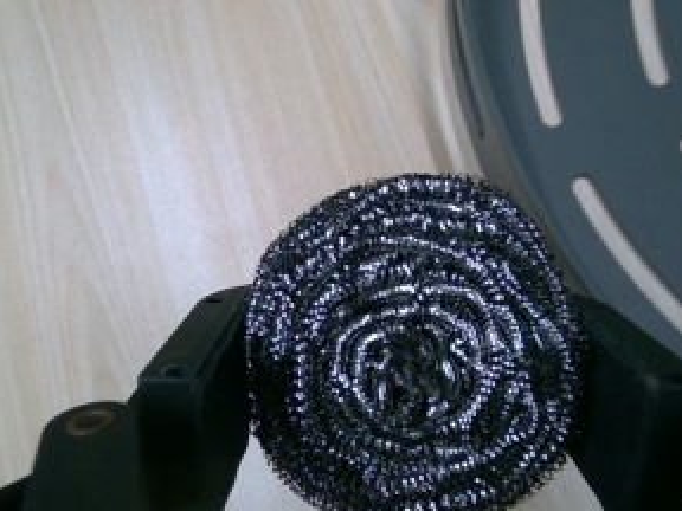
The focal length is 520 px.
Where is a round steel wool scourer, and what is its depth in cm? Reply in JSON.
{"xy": [415, 332], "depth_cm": 6.5}
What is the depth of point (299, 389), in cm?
6.8
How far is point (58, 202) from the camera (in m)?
0.21
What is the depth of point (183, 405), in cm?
6.4
